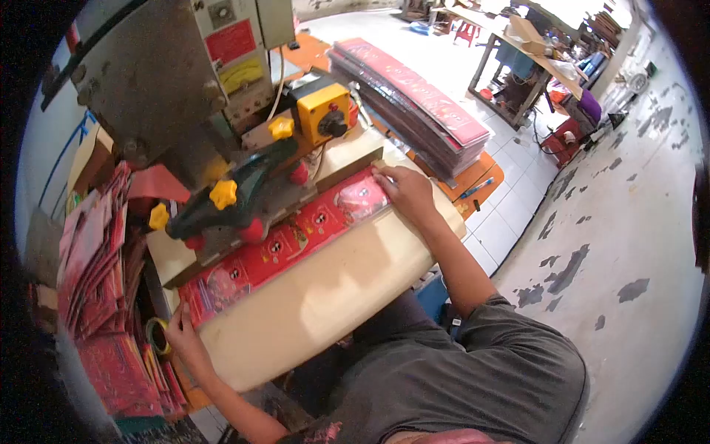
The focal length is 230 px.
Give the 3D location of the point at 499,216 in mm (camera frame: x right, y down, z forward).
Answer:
(1000, 4, 1459)

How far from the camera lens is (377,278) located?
41.7 cm

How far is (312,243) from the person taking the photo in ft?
1.412

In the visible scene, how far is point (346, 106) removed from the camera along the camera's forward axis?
30.6 cm

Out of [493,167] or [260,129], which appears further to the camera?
[493,167]

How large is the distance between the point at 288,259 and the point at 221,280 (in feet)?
0.510

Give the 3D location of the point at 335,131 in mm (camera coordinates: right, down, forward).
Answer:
(-40, -124, 315)

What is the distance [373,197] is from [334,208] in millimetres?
85

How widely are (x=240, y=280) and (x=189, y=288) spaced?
0.143 meters

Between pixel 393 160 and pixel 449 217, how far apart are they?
0.181 metres

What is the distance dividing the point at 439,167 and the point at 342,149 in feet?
0.793

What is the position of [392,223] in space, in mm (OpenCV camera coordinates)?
(59, 15, 463)

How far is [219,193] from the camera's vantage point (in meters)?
0.228

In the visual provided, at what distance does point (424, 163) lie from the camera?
53.5 centimetres

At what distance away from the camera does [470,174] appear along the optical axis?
1.767ft

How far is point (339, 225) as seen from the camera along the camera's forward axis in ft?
1.466

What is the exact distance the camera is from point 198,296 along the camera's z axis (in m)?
0.366

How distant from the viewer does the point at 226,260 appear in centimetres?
40.4

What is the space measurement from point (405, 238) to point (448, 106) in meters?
0.323
